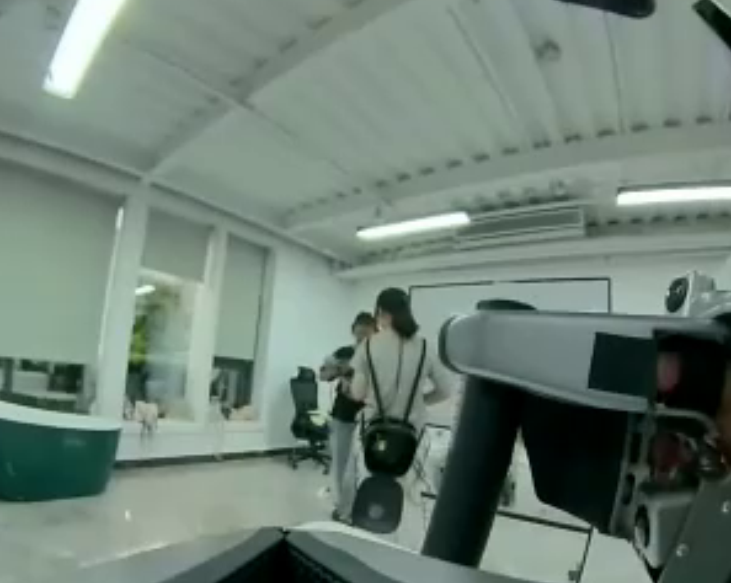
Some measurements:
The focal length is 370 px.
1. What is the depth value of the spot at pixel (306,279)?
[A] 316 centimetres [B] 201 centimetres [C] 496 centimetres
C
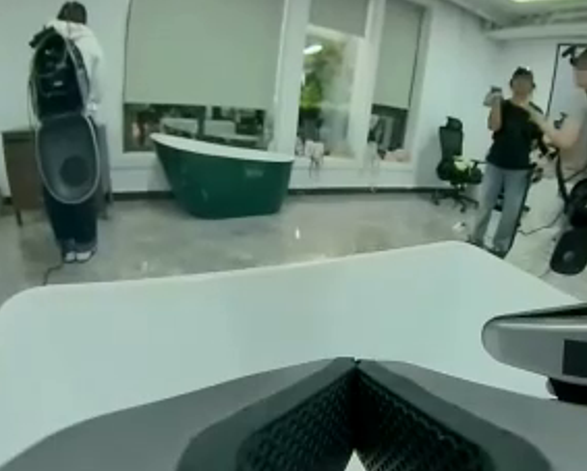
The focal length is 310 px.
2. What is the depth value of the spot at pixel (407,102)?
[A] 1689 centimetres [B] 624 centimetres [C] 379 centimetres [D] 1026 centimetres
C
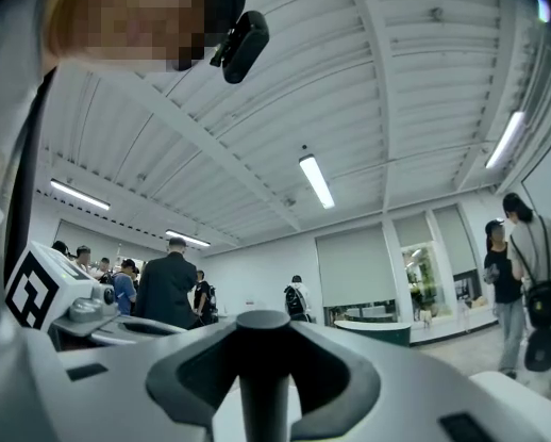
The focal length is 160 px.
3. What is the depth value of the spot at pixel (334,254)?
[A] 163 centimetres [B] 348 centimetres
B
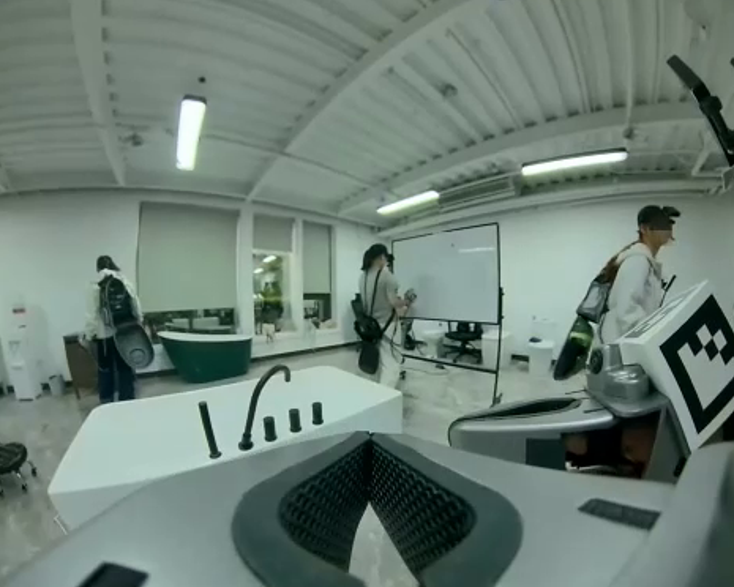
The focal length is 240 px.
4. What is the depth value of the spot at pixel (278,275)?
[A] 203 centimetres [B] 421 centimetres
B
